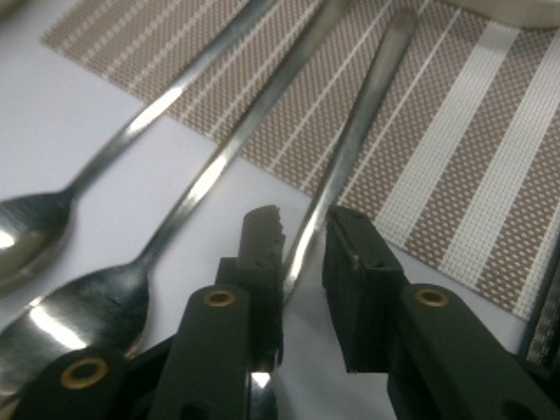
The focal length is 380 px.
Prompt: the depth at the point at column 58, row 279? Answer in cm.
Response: approx. 11.6 cm

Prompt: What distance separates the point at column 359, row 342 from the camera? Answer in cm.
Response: approx. 7.4 cm

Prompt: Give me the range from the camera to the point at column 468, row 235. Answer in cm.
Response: approx. 11.8 cm

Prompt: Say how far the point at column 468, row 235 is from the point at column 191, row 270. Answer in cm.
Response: approx. 8.5 cm

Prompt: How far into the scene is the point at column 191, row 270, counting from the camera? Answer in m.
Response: approx. 0.116 m

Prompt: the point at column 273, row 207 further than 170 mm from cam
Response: no

